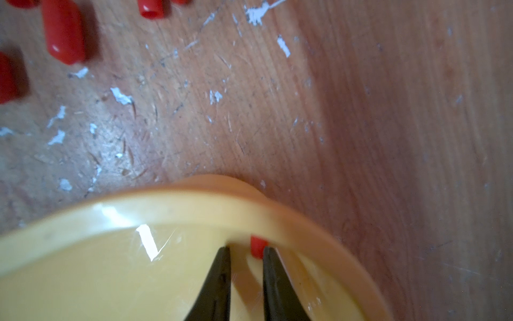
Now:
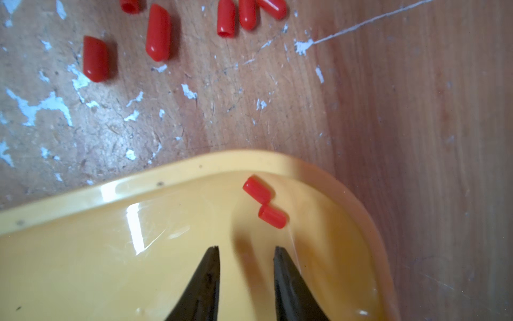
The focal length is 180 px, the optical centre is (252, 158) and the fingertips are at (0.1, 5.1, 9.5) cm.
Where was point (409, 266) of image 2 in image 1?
[424, 257]
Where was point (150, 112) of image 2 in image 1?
[79, 129]
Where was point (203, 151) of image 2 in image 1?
[154, 165]
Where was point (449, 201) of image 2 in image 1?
[463, 175]
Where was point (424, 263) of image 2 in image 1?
[441, 250]
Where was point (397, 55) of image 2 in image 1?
[380, 4]
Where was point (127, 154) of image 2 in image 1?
[61, 185]
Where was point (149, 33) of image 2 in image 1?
[47, 30]
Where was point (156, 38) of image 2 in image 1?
[58, 35]
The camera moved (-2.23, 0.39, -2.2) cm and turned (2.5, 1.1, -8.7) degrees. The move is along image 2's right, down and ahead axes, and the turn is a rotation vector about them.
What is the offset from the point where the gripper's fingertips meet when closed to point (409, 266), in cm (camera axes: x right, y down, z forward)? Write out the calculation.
In image 1: (424, 257)
Lens distortion: small
Without the rotation = (424, 257) rotated by (-2.5, -1.1, 8.7) degrees = (405, 291)
Shift in y = 291 - 266 = 25 px
Pixels from centre = 291 - 158 = 133 px
Depth = (focal length * move down - pixels from centre * move ahead) / shift = (180 * 0.39 - 133 * (-2.2)) / 25 = (70.2 - (-292.6)) / 25 = 362.8 / 25 = 14.5 cm
Right of the camera ≈ 12.8 cm
Down from the camera ≈ 8.2 cm
From the fingertips = (right, down, depth) - fingertips = (12.8, 8.2, 14.5) - (0.1, 5.1, 9.5) = (12.7, 3.1, 5.0) cm
Between the fingers? no
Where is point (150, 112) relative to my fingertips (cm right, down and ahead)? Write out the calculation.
In image 1: (79, 129)
Lens distortion: small
Without the rotation = (79, 129) rotated by (-2.5, -1.1, 8.7) degrees = (80, 110)
Shift in x = 80 - 150 = -70 px
Pixels from centre = 80 - 252 = -172 px
Depth = (focal length * move right - pixels from centre * move ahead) / shift = (180 * (-2.23) - (-172) * (-2.2)) / (-70) = (-401.4 - 378.4) / (-70) = -779.8 / (-70) = 11.1 cm
Right of the camera ≈ -6.3 cm
Down from the camera ≈ -2.6 cm
From the fingertips = (right, down, depth) - fingertips = (-6.3, -2.6, 11.1) - (0.1, 5.1, 9.5) = (-6.4, -7.7, 1.6) cm
Between the fingers? no
